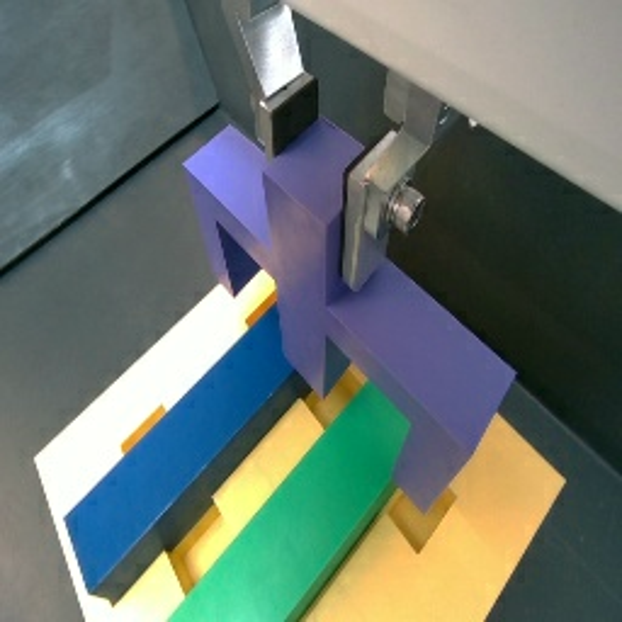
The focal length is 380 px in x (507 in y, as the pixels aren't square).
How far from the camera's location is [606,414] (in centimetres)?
24.4

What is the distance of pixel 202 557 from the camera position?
0.230 m

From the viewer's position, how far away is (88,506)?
0.654 ft

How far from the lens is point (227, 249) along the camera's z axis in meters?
0.220

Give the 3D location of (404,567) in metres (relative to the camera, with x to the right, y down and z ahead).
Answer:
(0.052, 0.100, 0.195)

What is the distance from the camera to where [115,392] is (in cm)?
26.1

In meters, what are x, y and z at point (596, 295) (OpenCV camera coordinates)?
(0.176, -0.007, 0.226)

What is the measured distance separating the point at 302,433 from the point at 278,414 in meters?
0.017

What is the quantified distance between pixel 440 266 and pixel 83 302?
0.337 m

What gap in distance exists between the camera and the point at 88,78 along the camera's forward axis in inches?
16.92

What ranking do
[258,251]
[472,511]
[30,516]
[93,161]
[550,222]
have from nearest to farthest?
[258,251] → [472,511] → [550,222] → [30,516] → [93,161]

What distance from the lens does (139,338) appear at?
0.345m

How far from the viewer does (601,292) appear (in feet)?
0.733

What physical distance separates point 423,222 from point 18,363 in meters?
0.378

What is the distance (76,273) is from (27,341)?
66 mm

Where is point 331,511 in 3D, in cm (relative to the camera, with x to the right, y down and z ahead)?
(1.4, 7.4, 18.5)

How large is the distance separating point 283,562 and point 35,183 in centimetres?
41.5

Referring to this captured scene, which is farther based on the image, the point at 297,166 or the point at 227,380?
the point at 227,380

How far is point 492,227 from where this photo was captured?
26.5 centimetres

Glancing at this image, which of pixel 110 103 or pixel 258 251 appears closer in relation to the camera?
pixel 258 251

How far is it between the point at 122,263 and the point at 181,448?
0.236m

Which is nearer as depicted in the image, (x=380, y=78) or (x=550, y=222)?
(x=550, y=222)

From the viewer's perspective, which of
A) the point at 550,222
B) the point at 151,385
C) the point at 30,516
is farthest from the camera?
the point at 30,516
